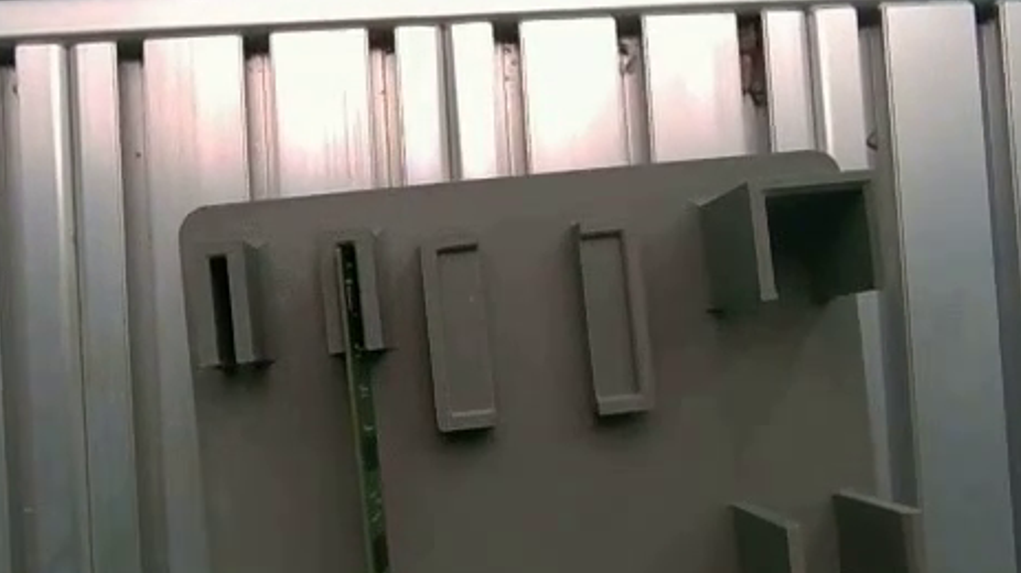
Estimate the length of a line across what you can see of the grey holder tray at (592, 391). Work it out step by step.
Physical size ≈ 20.3 cm
Edge pixels: (213, 541), (872, 479)
Size in pixels = √((872 − 213)² + (541 − 479)²) = 662 px
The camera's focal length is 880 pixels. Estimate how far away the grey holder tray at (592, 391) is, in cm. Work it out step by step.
Distance from the camera = focal length × physical size ÷ size in pixels = 880 × 20.3 ÷ 662 = 27.0 cm
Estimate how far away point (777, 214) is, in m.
0.257
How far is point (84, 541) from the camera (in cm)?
26.8
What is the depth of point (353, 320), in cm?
24.7
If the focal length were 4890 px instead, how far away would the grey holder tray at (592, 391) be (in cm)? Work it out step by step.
Distance from the camera = focal length × physical size ÷ size in pixels = 4890 × 20.3 ÷ 662 = 150.0 cm
